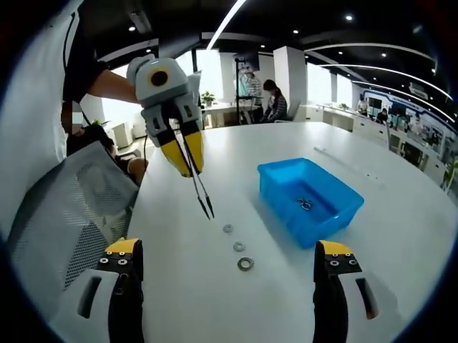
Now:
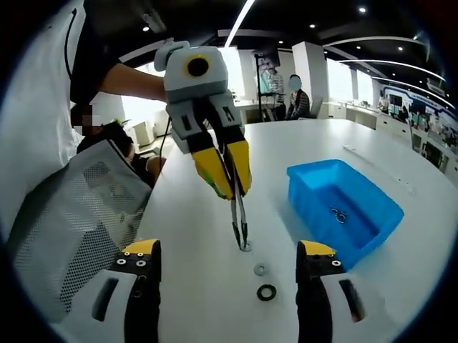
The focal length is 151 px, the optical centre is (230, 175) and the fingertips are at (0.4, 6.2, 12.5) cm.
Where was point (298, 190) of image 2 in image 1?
[267, 184]
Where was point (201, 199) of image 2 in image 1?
[184, 196]
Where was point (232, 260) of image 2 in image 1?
[212, 241]
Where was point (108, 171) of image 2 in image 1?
[99, 170]
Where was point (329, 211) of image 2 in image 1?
[295, 200]
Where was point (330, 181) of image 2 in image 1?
[297, 176]
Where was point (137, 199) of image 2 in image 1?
[126, 198]
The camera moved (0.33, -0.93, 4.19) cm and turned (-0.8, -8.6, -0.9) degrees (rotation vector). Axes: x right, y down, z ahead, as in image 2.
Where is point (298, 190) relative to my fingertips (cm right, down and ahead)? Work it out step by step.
In image 1: (267, 184)
Lens distortion: small
With the camera's turn undone = (267, 184) rotated by (0.8, 8.6, 0.9) degrees = (292, 183)
Disparity in y = 183 - 190 = -7 px, too small to triangulate
Estimated depth ≈ 19.4 cm
Right of the camera ≈ 9.5 cm
Down from the camera ≈ 2.0 cm
Offset = (right, down, depth) - fingertips = (9.5, 2.0, 19.4) - (0.4, 6.2, 12.5) = (9.1, -4.2, 6.9) cm
Would closing now pinch that exact spot? no
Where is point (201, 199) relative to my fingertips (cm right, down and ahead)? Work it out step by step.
In image 1: (184, 196)
Lens distortion: small
With the camera's turn undone = (184, 196) rotated by (0.8, 8.6, 0.9) degrees = (208, 193)
Disparity in x = 208 - 201 = 7 px, too small to triangulate
Estimated depth ≈ 26.7 cm
Right of the camera = (x - centre x) × depth / focal length = (201 - 230) × 26.7 / 151 = -5.1 cm
Down from the camera = (y - centre y) × depth / focal length = (199 - 175) × 26.7 / 151 = 4.2 cm
Offset = (right, down, depth) - fingertips = (-5.1, 4.2, 26.7) - (0.4, 6.2, 12.5) = (-5.5, -2.0, 14.2) cm
Would closing now pinch that exact spot? no
